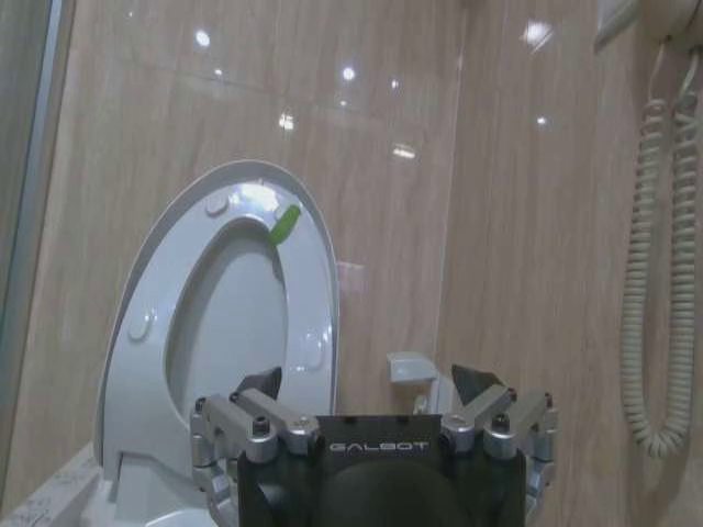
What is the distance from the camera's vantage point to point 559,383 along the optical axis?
0.49 m

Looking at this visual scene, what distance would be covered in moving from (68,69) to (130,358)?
73.5cm

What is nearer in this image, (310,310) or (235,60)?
(310,310)

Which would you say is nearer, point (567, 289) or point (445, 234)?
point (567, 289)

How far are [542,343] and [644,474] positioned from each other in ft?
0.66

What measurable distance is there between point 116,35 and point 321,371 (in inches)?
36.35

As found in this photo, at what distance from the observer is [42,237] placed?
0.90 meters

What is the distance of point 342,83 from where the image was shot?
3.260 feet

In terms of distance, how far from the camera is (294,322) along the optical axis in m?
0.62

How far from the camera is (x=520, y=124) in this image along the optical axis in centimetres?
70.0

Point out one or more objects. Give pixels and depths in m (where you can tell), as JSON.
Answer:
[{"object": "coiled cord", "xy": [637, 276]}, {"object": "toilet lid", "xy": [226, 320], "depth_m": 0.678}]

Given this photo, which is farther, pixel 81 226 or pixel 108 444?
pixel 81 226

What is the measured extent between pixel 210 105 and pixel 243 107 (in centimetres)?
8.8

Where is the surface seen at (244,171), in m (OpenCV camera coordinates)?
(-0.224, -0.147, 0.733)

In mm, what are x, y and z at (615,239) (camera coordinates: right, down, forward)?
(319, -24, 425)

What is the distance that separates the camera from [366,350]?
90.4cm

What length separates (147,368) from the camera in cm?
57.9

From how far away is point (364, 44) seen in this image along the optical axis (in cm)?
101.2
